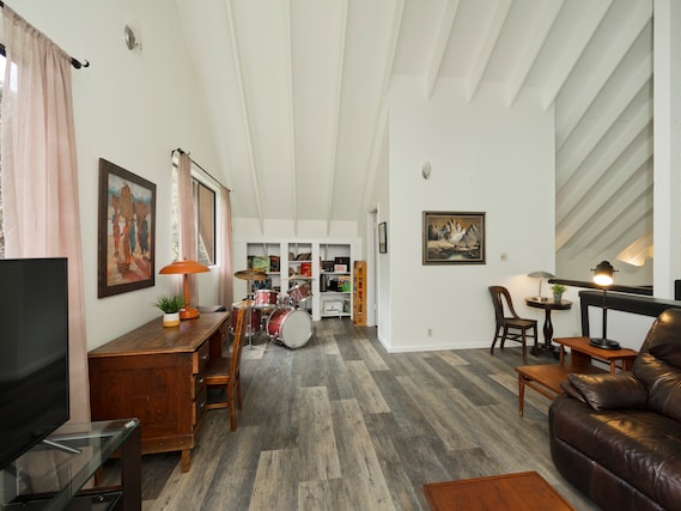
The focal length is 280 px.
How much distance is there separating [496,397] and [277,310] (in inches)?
113

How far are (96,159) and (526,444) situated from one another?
367 centimetres

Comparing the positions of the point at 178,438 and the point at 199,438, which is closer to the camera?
the point at 178,438

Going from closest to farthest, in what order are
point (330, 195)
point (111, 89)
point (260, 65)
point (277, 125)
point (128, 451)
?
point (128, 451)
point (111, 89)
point (260, 65)
point (277, 125)
point (330, 195)

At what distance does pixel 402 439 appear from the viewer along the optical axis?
2.15 m

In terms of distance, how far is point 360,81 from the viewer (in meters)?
3.93

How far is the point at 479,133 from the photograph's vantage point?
418 centimetres

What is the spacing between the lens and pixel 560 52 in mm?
3717

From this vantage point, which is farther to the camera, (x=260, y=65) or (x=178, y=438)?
(x=260, y=65)

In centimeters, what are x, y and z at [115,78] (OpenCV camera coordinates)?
(-170, -134, 212)

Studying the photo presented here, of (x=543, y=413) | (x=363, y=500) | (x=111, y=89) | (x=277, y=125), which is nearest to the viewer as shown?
(x=363, y=500)

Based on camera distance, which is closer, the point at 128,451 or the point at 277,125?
the point at 128,451

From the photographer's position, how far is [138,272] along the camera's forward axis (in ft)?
7.87

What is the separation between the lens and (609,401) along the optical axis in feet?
5.48

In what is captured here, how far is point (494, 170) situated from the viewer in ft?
13.9

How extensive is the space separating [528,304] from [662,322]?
2.13 metres

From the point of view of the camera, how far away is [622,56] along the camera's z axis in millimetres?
3443

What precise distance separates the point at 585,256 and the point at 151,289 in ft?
24.6

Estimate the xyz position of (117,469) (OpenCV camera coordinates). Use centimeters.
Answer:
(-147, 142, 186)

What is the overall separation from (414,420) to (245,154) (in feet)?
14.5

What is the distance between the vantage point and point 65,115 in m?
1.55

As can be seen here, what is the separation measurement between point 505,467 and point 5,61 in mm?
3597

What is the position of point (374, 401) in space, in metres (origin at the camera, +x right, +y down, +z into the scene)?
(0.32, 1.40, 2.71)
